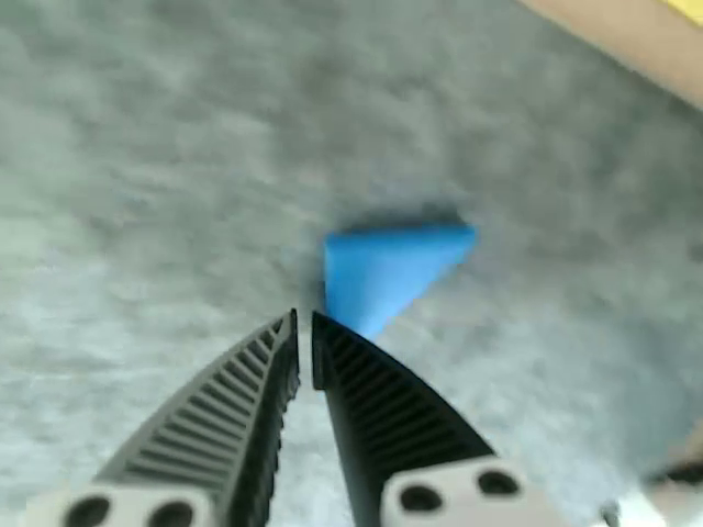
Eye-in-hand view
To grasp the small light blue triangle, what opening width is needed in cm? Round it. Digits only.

2

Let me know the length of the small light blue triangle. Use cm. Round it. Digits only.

4

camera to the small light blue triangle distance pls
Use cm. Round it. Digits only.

12

